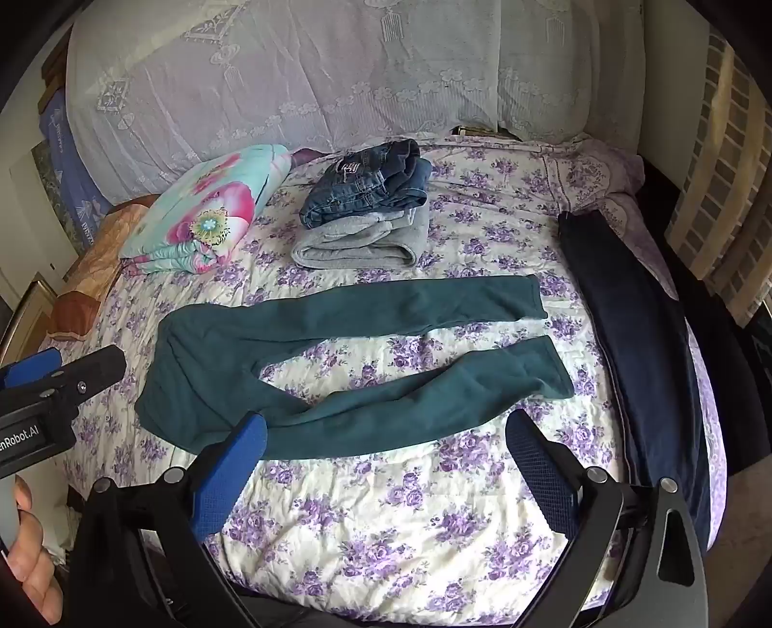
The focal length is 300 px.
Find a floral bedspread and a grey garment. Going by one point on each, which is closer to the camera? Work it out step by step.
Floral bedspread: pixel (433, 533), depth: about 27.3 cm
Grey garment: pixel (392, 238), depth: about 49.0 cm
Compare the depths: 27.3 < 49.0
Closer to the camera: floral bedspread
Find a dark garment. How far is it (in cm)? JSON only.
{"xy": [213, 351], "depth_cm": 43.7}
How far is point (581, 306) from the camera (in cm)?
43.3
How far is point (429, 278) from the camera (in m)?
0.48
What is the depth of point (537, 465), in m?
0.08
